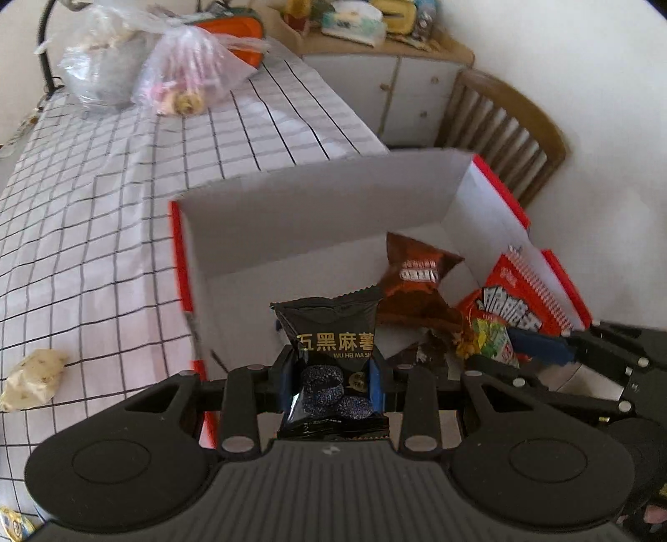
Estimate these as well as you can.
Along the viewing direction, how far away is point (119, 240)?
Answer: 29.4cm
Give me the range from the camera to point (126, 60).
Answer: 37.4cm
what depth is point (196, 317) at
Answer: 16.3cm
